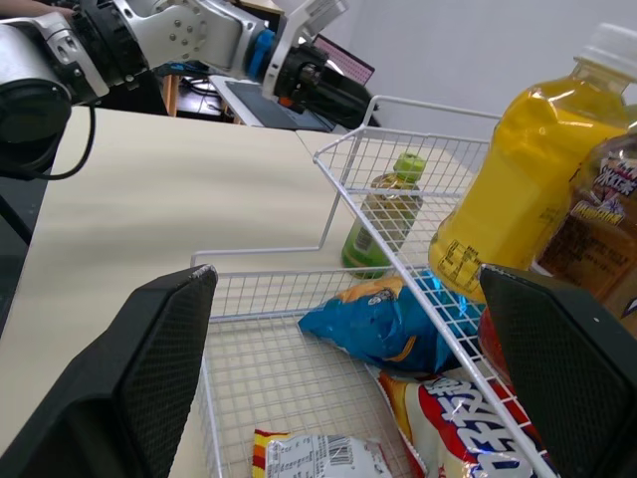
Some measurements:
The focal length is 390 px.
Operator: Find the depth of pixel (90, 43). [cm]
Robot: 31.1
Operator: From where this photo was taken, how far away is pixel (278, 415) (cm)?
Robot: 29.8
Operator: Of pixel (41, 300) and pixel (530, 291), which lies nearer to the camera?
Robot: pixel (530, 291)
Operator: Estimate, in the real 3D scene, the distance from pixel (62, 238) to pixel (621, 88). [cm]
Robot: 44.8
